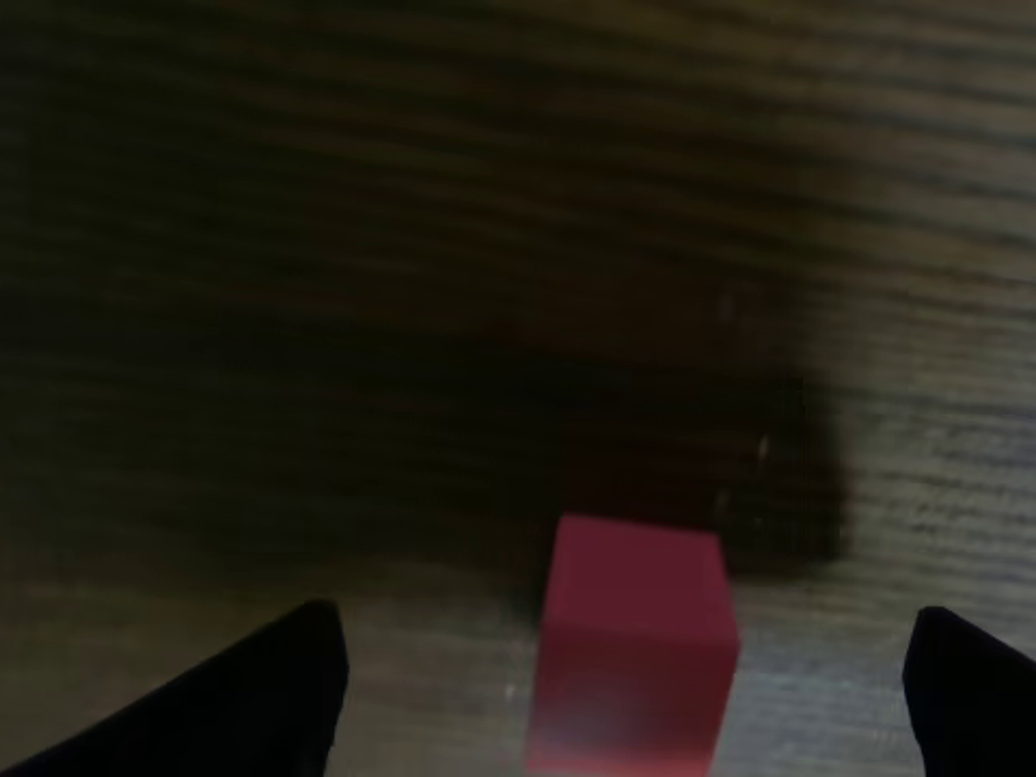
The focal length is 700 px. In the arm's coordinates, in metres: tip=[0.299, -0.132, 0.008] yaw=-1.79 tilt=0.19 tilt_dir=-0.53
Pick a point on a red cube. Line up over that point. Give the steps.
Red cube: pixel (633, 646)
Where the gripper would land: (618, 649)
Offset right in the picture ≈ 0.002 m
Offset up in the picture ≈ 0.005 m
Picture right, in the arm's axes = (cos(yaw), sin(yaw)) = (cos(-1.79), sin(-1.79)) = (-0.217, -0.976)
Picture up, in the arm's axes = (-sin(yaw), cos(yaw)) = (0.976, -0.217)
Move = offset right × picture right + offset up × picture up = 0.002 × (-0.217, -0.976) + 0.005 × (0.976, -0.217) = (0.004, -0.003) m
Goal = tip + move = (0.299, -0.132) + (0.004, -0.003) = (0.303, -0.135) m
Distance to move = √(0.004² + (-0.003)²) = 0.005 m
Lined up before moving (within 0.02 m)? 0.005 < 0.02, so yes
